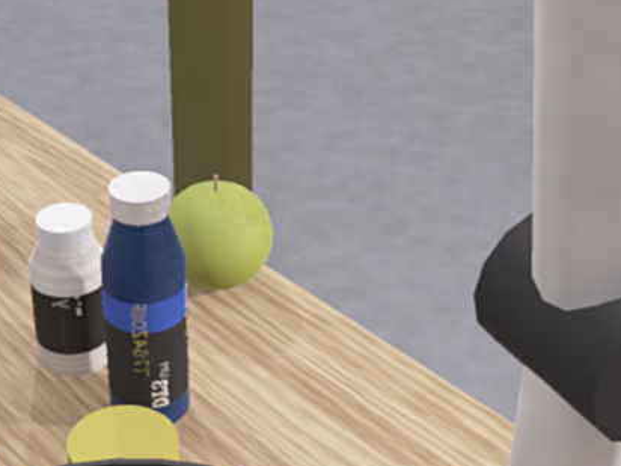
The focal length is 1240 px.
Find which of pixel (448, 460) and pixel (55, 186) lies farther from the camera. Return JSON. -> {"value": "pixel (55, 186)"}
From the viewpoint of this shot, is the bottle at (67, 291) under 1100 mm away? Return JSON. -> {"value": true}
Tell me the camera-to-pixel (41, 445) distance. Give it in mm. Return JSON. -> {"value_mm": 641}
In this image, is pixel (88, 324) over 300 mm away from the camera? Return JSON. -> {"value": true}
